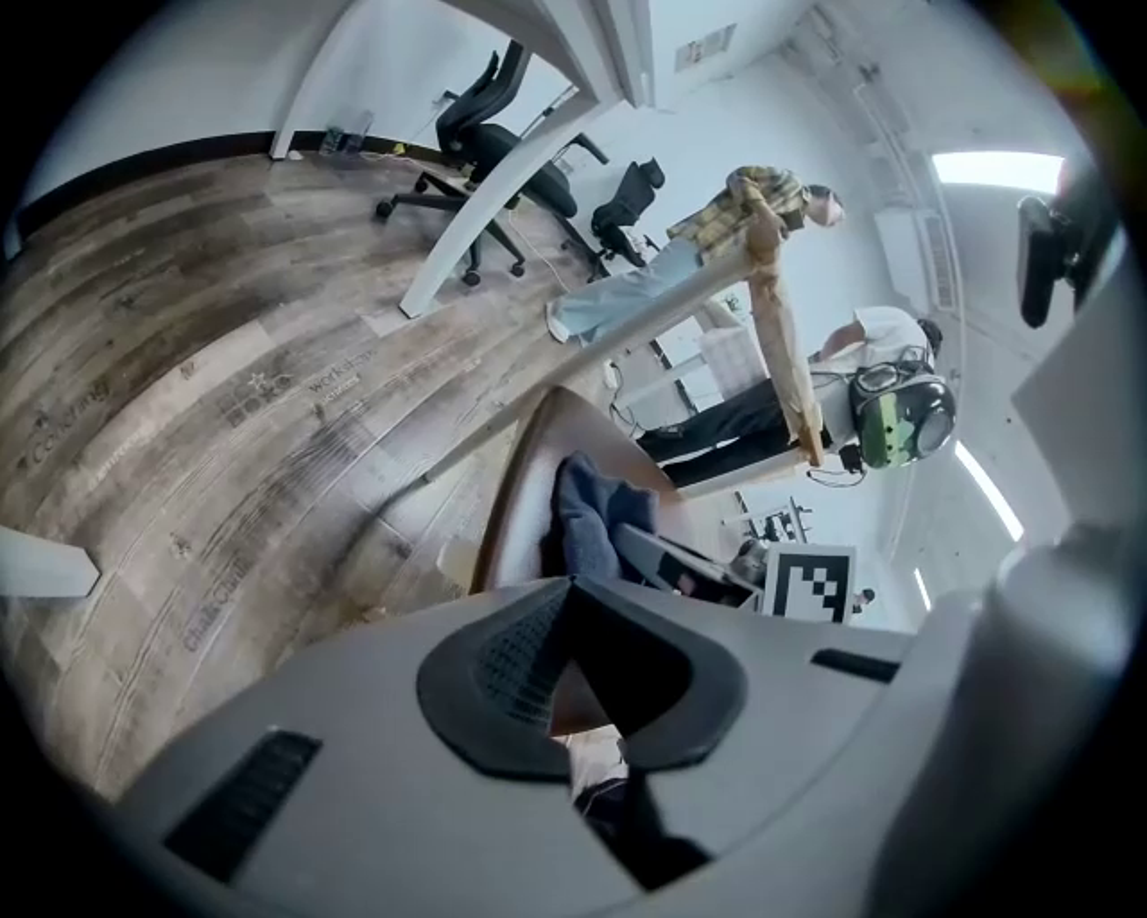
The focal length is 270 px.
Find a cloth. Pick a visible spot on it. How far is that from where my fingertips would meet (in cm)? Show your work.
Where the fingertips would meet: at (587, 575), depth ≈ 11.0 cm
Cloth: at (595, 504), depth ≈ 24.0 cm
Forward = object depth - fingertip depth = 24.0 - 11.0 = 13.0 cm
Right of the fingertips ≈ 1.6 cm
Down from the fingertips ≈ -0.5 cm
Total distance = √(forward² + right² + down²) = √(13.0² + 1.6² + (-0.5)²) = 13.1 cm
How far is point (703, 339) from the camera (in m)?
1.078
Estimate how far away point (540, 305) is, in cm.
127.7
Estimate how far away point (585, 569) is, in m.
0.189
